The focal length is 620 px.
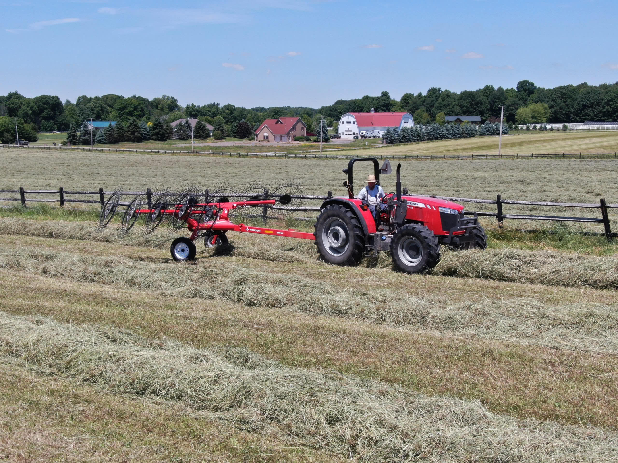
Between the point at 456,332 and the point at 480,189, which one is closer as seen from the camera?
the point at 456,332

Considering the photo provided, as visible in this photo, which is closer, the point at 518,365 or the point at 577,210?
the point at 518,365

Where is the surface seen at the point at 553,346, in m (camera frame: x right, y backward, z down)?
(2.69, -6.83, 1.27)

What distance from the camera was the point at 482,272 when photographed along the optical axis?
1024cm

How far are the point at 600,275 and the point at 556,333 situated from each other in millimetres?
2943

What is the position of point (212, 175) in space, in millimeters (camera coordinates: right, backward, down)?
(-6202, -40000, -3603)

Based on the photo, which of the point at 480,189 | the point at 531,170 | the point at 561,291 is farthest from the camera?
the point at 531,170

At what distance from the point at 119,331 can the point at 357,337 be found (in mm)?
2766

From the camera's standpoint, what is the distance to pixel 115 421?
504 centimetres

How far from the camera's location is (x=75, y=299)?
901 cm

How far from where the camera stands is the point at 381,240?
35.0 feet

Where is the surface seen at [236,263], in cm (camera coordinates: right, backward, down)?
(-134, -1158, 59)

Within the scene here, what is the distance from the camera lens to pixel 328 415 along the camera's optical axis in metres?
4.95

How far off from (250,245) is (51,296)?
15.2 feet

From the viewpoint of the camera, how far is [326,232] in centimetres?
1154

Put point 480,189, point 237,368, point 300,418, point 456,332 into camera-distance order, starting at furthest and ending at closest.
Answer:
1. point 480,189
2. point 456,332
3. point 237,368
4. point 300,418

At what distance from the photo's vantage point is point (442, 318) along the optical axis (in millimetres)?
7758

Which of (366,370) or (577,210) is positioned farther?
(577,210)

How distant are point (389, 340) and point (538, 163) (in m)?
45.1

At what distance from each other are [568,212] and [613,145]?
53.3 metres

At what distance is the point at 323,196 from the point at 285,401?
10700 mm

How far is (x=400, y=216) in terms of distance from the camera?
1055 centimetres

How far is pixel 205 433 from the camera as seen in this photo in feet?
15.9
